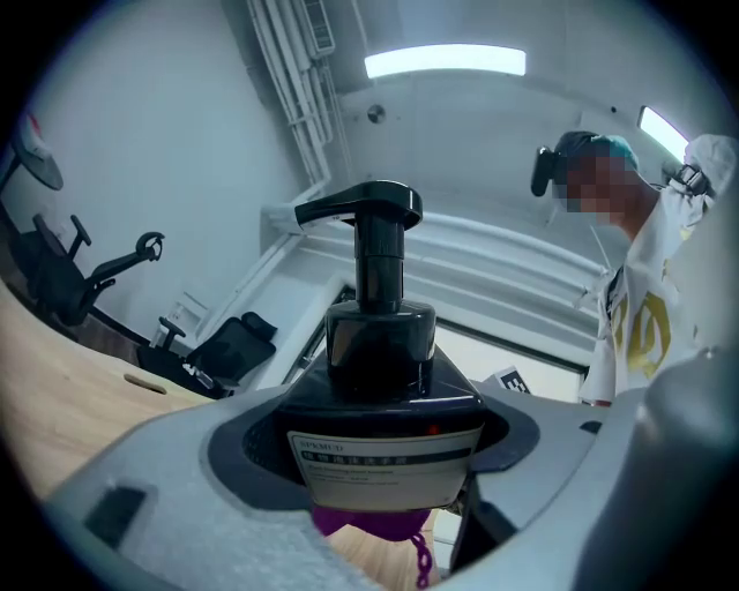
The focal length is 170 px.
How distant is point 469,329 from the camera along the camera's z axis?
4.617 feet

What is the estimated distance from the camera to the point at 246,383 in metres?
1.139

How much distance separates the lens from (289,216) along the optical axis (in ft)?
5.560

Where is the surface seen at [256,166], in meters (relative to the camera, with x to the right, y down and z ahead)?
(-1.291, -1.398, 1.424)

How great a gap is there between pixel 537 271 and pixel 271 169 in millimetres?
2686

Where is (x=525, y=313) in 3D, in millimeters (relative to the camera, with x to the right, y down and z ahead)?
(1115, 134, 1066)

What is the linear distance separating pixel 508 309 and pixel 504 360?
1.434 feet

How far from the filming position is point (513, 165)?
47.38 inches

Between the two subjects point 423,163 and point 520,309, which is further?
point 423,163

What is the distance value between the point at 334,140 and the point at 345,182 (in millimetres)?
606

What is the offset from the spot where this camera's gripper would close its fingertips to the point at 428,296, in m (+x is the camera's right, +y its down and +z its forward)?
(0.408, -0.048, 1.231)

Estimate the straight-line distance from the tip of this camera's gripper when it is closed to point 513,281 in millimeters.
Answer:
1337

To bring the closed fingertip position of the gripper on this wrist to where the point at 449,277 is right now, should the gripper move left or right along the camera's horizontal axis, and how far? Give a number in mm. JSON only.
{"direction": "right", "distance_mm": 577}

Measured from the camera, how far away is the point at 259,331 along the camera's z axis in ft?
4.232

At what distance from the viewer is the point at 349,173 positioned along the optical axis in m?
2.010

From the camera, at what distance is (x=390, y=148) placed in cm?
168.8

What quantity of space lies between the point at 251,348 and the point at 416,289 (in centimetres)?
139.5

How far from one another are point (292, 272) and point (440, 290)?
1478mm

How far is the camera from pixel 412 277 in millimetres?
1463

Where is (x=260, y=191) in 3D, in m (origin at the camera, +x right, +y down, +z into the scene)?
(-1.299, -1.176, 1.585)

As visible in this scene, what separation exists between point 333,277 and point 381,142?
1.701m

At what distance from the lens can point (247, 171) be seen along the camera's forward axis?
1.358 metres

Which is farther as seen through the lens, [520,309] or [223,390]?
[520,309]

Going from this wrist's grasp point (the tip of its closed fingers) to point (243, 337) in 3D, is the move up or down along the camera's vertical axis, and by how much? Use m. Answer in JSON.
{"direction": "down", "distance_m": 0.284}

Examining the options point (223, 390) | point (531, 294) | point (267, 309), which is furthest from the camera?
point (267, 309)

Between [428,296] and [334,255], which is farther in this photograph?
[334,255]

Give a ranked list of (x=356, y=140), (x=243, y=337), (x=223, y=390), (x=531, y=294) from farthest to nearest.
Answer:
(x=356, y=140) > (x=243, y=337) > (x=531, y=294) > (x=223, y=390)
